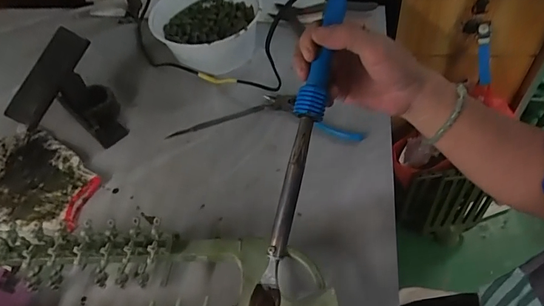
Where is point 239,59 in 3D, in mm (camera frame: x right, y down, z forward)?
(-48, -143, 615)

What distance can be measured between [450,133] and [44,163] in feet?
1.70

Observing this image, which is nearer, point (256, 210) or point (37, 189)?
point (256, 210)

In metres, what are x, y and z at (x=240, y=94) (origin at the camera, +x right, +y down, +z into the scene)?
(-0.046, -0.087, 0.600)

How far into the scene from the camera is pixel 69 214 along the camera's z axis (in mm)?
496

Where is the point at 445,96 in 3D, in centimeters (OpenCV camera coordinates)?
(17.1, -5.6, 38.2)

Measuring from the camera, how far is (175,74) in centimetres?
62.7

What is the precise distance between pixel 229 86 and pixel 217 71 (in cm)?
5.2

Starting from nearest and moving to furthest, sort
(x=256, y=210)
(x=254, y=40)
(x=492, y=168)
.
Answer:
(x=492, y=168), (x=256, y=210), (x=254, y=40)

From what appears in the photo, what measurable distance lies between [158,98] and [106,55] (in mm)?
293

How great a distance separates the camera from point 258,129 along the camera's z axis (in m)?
0.55

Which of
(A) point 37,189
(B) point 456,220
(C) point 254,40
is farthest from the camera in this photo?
(B) point 456,220

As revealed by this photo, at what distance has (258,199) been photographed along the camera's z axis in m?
0.50

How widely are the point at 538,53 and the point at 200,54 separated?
685 mm

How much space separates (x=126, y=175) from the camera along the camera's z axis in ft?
1.74

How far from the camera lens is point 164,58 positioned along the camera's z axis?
66.9 centimetres

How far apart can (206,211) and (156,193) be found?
7.3 cm

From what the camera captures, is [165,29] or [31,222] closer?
[31,222]

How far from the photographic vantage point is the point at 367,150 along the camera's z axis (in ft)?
1.67

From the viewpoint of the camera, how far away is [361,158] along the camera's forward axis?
1.660 feet

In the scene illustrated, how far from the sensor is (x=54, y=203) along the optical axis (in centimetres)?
51.4

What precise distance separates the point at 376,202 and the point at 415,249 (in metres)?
0.79

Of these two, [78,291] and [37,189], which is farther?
[37,189]
